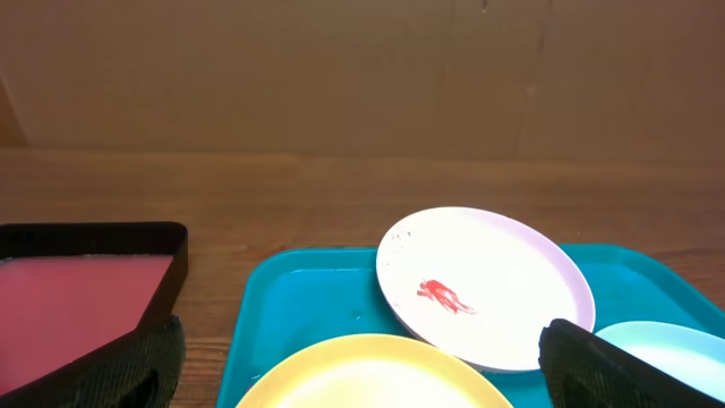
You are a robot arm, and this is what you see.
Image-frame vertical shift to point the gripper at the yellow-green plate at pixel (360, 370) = down
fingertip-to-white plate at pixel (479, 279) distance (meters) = 0.276
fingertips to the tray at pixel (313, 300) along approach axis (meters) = 0.182
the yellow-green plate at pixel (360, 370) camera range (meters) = 0.260
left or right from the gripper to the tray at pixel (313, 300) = left
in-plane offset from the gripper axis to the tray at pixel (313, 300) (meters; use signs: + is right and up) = [-0.044, -0.145]
